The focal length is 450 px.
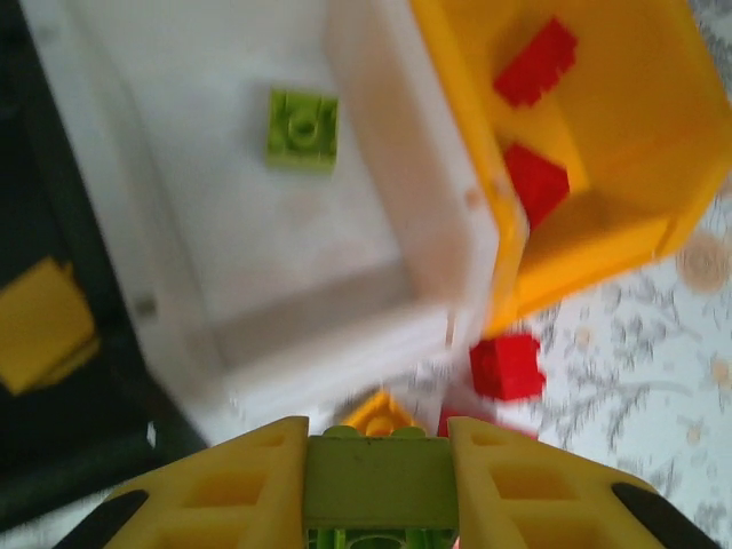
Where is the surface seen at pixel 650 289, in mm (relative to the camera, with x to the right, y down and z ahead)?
(164, 9, 258)

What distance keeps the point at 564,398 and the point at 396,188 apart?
14.6 cm

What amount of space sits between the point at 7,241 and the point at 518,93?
256mm

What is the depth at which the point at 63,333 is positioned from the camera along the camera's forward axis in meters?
0.17

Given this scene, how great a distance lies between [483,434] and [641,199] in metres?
0.20

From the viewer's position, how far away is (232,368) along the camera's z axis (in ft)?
0.67

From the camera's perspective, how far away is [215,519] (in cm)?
5.8

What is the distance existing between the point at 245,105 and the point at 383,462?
0.19m

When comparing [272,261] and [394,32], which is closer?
[394,32]

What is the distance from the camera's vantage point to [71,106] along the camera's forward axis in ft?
0.43

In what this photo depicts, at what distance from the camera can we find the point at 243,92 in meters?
0.22

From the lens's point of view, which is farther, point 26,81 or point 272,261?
point 272,261

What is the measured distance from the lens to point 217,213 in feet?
0.69

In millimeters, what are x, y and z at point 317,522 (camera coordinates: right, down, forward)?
(-9, 43, 77)

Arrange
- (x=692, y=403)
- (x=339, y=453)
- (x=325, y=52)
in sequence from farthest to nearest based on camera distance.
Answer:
(x=692, y=403) > (x=325, y=52) > (x=339, y=453)

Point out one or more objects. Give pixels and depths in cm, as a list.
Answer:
- black bin [81,458]: 15.2 cm
- white bin [384,148]: 20.1 cm
- orange bin [641,126]: 21.4 cm
- orange-yellow brick [44,326]: 16.4 cm
- green brick [378,486]: 8.0 cm
- red brick [506,366]: 20.2 cm

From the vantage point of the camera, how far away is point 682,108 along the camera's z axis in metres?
0.19

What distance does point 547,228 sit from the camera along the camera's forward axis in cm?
24.5
